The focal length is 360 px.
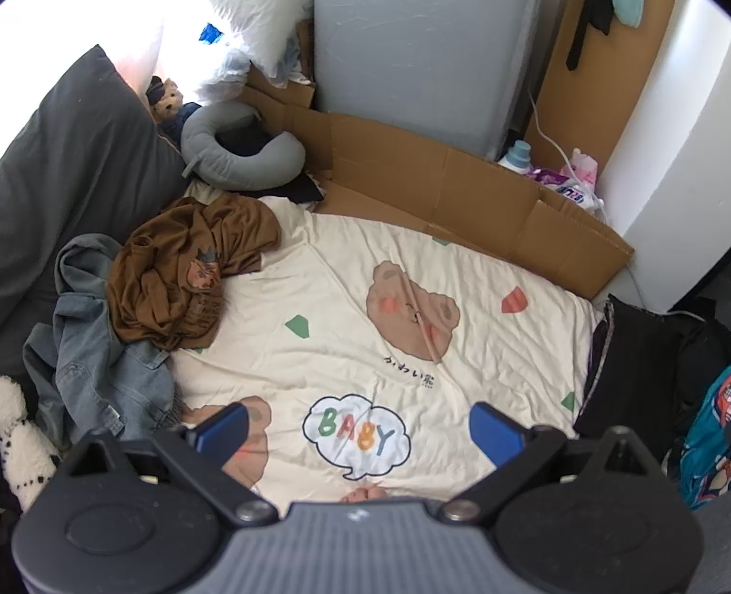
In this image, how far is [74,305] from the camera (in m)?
0.472

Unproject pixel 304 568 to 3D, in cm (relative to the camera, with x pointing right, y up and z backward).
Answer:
(-0.9, -4.1, -4.1)

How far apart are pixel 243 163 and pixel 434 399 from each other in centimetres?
64.8

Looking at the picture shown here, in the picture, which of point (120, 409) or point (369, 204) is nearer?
point (120, 409)

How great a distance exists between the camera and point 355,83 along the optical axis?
70.7cm

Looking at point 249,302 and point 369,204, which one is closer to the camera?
point 249,302

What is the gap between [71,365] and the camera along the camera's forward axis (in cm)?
43.9

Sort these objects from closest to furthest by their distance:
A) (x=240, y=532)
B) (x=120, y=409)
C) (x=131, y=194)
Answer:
(x=240, y=532), (x=120, y=409), (x=131, y=194)

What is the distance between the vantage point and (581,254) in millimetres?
650

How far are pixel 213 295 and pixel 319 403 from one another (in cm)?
29.0

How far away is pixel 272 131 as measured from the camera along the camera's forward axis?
85.9 centimetres

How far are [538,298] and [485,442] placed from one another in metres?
0.701

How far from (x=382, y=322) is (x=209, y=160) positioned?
52.8 centimetres

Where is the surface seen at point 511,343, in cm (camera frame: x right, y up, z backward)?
(30.1, -9.3, -66.9)

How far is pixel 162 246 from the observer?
0.634 metres

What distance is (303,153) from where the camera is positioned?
32.61 inches

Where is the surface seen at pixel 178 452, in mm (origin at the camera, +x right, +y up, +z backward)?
(-48, -39, -73)

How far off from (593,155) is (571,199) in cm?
28.5

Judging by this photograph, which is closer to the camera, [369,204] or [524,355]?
[524,355]

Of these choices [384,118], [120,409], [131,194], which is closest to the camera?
[120,409]

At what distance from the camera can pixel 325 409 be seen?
57.5 centimetres

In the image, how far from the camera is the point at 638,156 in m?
0.571

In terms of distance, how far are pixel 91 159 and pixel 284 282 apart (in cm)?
50.2
